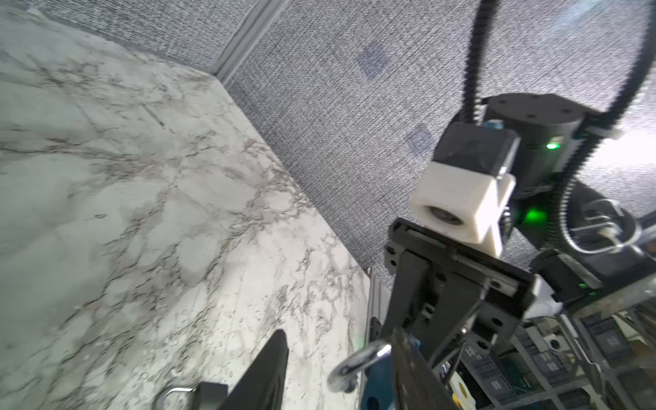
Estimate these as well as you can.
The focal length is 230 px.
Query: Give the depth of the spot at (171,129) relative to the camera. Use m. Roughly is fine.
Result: 0.38 meters
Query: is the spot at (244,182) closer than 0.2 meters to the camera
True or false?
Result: false
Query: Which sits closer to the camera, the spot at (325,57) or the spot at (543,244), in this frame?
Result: the spot at (543,244)
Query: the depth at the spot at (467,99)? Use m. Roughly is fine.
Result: 0.13 meters
